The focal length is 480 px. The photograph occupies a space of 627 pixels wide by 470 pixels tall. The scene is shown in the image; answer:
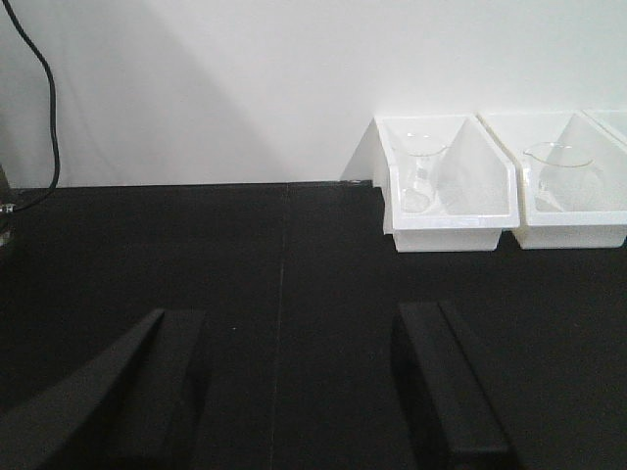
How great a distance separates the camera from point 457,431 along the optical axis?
0.075 m

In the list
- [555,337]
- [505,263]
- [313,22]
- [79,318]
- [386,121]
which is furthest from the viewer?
[386,121]

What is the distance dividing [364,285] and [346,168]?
27.1 centimetres

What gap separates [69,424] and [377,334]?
471 mm

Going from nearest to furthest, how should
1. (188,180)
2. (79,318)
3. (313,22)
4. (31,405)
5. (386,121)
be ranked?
(31,405) < (79,318) < (313,22) < (386,121) < (188,180)

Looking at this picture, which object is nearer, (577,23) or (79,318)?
(79,318)

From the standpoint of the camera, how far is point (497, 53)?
2.309 ft

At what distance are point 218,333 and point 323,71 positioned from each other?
1.340ft

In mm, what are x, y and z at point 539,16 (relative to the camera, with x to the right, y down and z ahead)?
(329, -273, 677)

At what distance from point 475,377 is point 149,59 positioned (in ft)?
2.341

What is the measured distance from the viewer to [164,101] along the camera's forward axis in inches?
29.03

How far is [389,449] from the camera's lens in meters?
0.408

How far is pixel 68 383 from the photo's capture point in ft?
0.275

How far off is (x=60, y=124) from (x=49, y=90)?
5.3cm

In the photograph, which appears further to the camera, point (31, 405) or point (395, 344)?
point (395, 344)

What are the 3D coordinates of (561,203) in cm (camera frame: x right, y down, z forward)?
(33.2, -1.2, 62.4)

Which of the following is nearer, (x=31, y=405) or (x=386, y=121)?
(x=31, y=405)

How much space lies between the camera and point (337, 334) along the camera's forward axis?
51.7 centimetres

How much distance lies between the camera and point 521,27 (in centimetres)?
68.5

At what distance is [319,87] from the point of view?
2.390 feet

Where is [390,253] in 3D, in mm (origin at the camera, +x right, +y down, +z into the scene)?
(115, 53, 633)

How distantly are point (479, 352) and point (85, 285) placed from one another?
58.9cm

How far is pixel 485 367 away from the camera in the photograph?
0.090 m
